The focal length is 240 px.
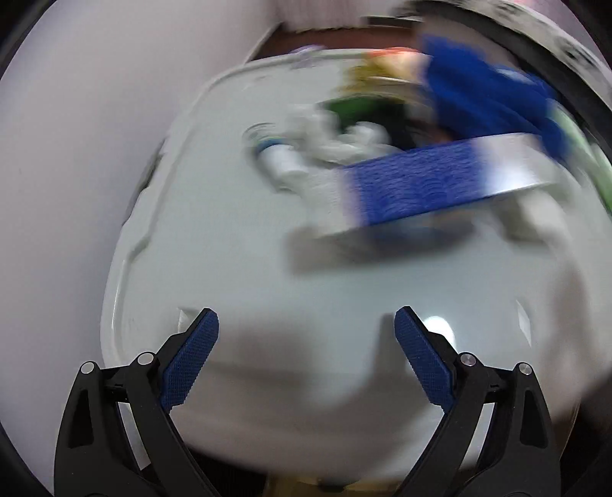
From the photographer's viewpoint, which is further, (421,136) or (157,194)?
(157,194)

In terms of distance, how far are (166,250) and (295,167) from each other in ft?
0.387

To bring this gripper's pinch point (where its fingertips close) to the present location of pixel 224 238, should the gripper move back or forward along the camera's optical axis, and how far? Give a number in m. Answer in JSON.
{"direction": "forward", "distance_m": 0.026}

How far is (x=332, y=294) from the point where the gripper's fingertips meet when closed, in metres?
0.017

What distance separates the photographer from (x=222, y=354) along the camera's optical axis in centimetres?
12.5

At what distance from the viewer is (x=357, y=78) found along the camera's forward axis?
0.579ft

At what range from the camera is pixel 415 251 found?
0.441ft

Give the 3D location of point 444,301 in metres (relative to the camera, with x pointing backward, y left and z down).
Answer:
(-0.120, -0.080, 0.031)

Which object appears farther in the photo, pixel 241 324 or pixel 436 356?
pixel 241 324

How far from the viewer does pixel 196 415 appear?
4.28 inches

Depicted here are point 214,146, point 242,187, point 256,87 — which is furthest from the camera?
point 256,87

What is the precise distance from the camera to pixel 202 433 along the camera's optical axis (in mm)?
103

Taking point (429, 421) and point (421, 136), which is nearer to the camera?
point (429, 421)

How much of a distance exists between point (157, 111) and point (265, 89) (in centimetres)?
41.1

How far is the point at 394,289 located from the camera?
0.128 m

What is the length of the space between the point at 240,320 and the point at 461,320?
132mm

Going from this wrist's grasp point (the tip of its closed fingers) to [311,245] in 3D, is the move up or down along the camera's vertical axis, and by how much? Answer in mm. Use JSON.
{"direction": "up", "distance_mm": 36}

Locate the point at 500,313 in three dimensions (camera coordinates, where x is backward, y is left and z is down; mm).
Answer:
(-108, -123, 42)

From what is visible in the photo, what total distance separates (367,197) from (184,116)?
0.264 m

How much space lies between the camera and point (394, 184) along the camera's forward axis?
0.330ft

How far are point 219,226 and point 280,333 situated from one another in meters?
0.087

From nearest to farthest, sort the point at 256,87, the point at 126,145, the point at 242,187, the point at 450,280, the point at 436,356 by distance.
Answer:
the point at 436,356, the point at 450,280, the point at 242,187, the point at 256,87, the point at 126,145

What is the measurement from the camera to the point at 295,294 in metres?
0.135

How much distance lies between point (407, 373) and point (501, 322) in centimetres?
7.1

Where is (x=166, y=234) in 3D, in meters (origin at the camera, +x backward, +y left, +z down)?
(-0.167, 0.116, -0.011)

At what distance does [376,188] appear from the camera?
10.3cm

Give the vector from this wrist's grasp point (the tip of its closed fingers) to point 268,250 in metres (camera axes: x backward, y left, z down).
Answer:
(-0.018, 0.025, -0.033)
